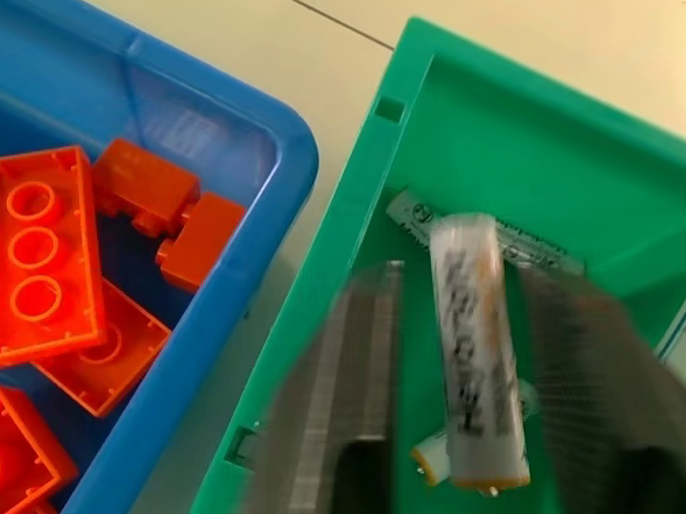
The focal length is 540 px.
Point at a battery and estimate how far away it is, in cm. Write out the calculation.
Pixel: (484, 420)
Edge pixels: (458, 216), (491, 489)
Span in the image = sqrt((491 - 458)^2 + (489 - 216)^2) = 275 px
Actual span ≈ 5.5 cm
Depth = focal length * actual span / span in the image = 540 * 5.5 / 275 = 10.8 cm
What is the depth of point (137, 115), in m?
0.175
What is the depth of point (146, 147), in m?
0.189
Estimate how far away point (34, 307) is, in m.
0.154
